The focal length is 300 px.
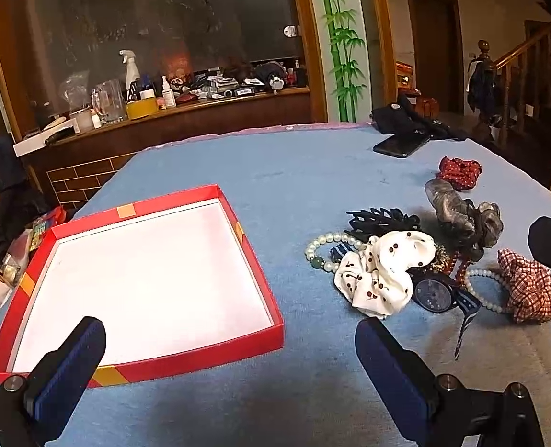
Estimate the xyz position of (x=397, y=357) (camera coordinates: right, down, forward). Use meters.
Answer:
(0.039, 0.041, 0.079)

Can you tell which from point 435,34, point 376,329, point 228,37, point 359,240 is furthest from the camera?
point 435,34

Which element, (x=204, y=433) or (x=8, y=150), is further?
(x=8, y=150)

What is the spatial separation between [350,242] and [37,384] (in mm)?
306

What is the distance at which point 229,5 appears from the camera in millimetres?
810

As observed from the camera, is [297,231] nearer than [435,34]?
Yes

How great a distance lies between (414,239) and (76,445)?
0.297 m

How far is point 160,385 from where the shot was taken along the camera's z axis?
0.606 ft

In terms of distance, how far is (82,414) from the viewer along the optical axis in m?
0.153

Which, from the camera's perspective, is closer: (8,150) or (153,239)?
(153,239)

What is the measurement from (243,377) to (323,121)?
2.856 ft

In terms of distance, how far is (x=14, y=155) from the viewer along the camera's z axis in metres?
0.913

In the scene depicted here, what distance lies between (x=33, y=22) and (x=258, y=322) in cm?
153.1

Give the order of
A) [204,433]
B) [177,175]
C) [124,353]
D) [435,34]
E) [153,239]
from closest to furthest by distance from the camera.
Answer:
[204,433] → [124,353] → [153,239] → [177,175] → [435,34]

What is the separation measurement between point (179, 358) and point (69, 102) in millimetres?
1317

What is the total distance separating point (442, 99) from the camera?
12.665 feet

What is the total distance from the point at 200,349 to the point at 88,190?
1080mm

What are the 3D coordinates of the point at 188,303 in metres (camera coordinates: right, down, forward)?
(-0.079, 0.074, 0.255)

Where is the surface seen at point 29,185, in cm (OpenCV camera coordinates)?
(-110.7, -19.0, 98.7)

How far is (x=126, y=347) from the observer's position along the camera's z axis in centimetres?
21.1

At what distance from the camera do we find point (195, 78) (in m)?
0.946

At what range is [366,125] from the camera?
733mm

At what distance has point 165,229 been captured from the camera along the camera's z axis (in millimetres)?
363
